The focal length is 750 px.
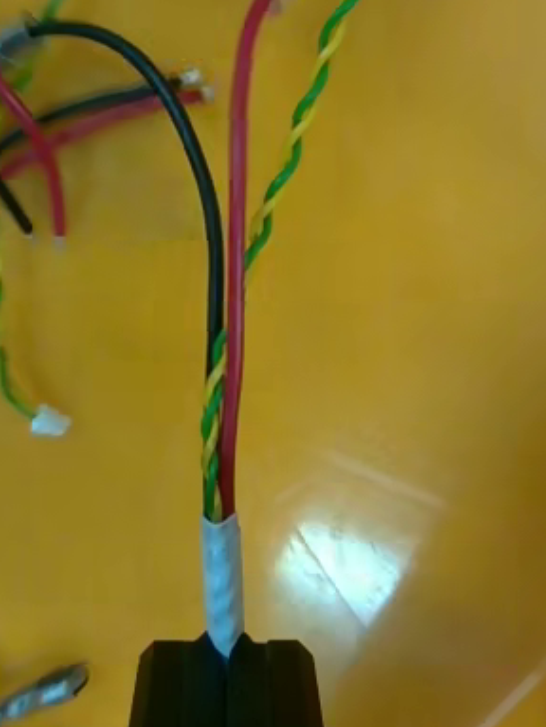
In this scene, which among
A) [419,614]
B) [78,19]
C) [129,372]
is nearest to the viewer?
[78,19]

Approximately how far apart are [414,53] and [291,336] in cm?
4.6

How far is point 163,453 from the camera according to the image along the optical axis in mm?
132

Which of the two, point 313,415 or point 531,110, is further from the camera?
point 313,415

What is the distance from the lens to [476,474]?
5.29 inches

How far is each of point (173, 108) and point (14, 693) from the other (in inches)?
5.08

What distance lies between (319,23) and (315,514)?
8.3 cm

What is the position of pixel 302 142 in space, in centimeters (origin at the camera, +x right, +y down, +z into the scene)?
(0.4, -3.2, 10.6)

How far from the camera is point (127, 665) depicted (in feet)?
0.52

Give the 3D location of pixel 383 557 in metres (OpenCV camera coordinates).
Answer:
(0.020, 0.036, 0.144)

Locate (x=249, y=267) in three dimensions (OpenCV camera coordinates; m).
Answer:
(-0.004, -0.015, 0.115)

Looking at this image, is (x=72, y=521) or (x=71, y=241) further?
(x=72, y=521)

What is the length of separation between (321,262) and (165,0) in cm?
4.4

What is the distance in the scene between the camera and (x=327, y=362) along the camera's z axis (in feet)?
0.41

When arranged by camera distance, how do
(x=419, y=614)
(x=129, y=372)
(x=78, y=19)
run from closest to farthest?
1. (x=78, y=19)
2. (x=129, y=372)
3. (x=419, y=614)

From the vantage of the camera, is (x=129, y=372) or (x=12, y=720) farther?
(x=12, y=720)

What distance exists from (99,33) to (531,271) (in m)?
0.07

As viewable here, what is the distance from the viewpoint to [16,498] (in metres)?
0.14

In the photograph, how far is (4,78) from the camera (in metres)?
0.10

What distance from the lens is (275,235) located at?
0.11 metres

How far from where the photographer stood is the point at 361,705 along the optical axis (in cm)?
16.3

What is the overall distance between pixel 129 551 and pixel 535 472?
75 mm

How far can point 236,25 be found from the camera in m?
0.10
